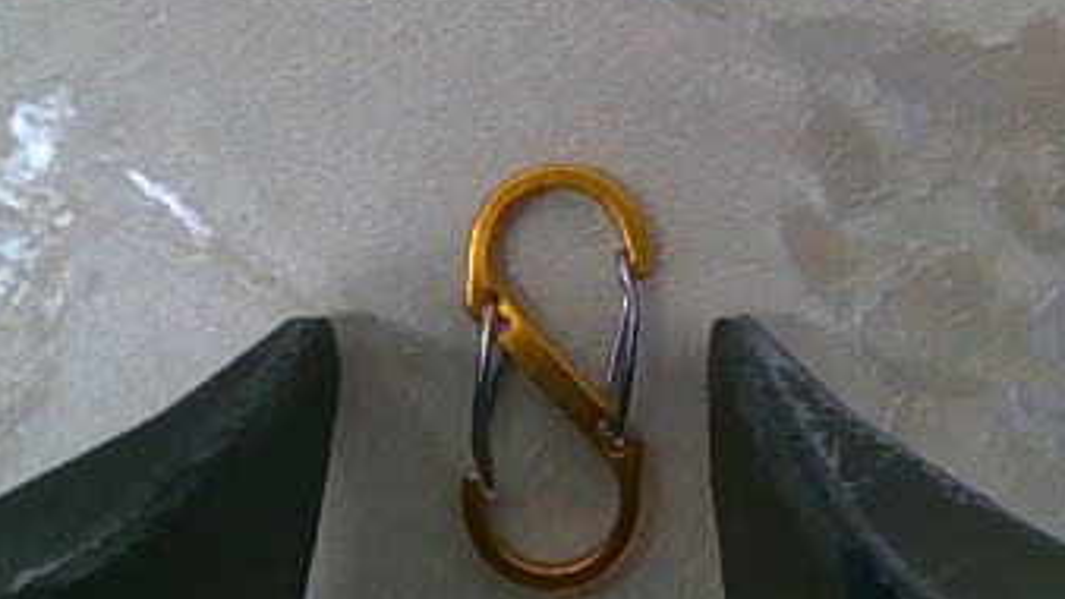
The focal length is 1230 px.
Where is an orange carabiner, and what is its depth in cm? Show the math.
Pixel: (597, 411)
Edges: (547, 591), (561, 165)
Apparent size = √((561 − 547)² + (591 − 165)²) = 426 px
Real size ≈ 5.2 cm
Depth = focal length × real size / apparent size = 1230 × 5.2 / 426 = 15.0 cm
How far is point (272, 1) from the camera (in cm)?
15.7
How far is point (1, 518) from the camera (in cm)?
8.4
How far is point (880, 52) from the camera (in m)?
0.158
